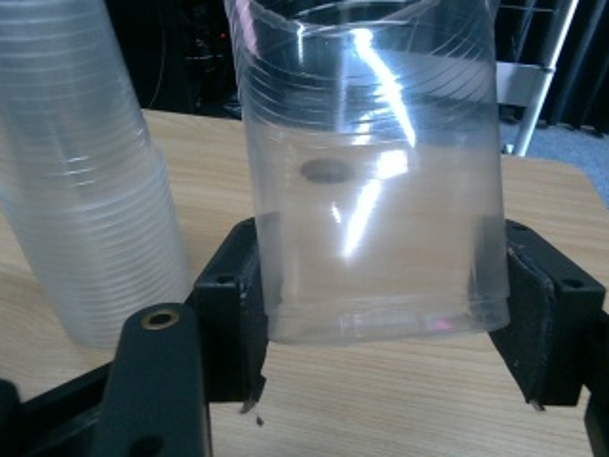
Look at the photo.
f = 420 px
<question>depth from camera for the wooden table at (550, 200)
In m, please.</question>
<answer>0.351 meters</answer>
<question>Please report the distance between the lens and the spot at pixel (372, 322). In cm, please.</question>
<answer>7.3 centimeters</answer>
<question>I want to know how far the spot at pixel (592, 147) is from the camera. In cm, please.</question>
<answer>180.6 centimeters</answer>
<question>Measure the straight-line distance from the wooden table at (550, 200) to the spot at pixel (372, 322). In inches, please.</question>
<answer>13.7 inches</answer>
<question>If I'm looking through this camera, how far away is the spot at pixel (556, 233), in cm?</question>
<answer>31.4 centimeters</answer>
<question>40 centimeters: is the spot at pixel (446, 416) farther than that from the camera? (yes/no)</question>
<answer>No</answer>
